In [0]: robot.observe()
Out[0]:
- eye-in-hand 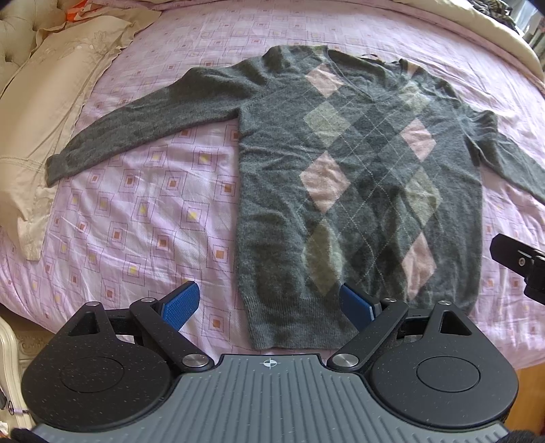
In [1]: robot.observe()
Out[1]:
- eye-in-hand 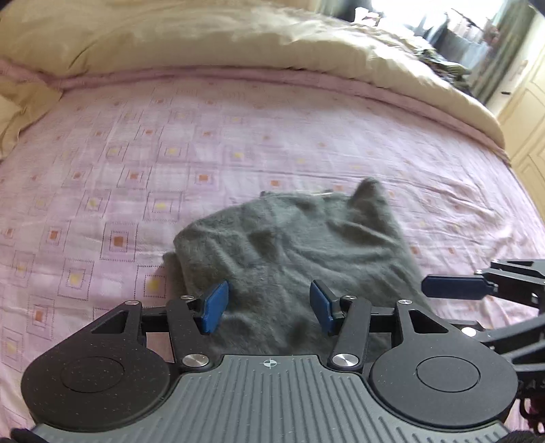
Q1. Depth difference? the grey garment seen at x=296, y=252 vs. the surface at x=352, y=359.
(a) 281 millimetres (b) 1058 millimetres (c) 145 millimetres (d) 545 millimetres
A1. c

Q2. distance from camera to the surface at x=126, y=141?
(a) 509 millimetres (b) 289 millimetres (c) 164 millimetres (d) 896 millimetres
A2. b

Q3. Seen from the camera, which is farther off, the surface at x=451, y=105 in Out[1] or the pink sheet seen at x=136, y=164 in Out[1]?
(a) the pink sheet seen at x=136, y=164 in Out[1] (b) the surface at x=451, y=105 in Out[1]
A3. b

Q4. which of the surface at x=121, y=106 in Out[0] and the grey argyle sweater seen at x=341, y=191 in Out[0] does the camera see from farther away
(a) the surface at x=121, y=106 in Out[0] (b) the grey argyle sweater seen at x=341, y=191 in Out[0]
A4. a

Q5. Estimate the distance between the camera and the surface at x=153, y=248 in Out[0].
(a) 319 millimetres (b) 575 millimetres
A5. a

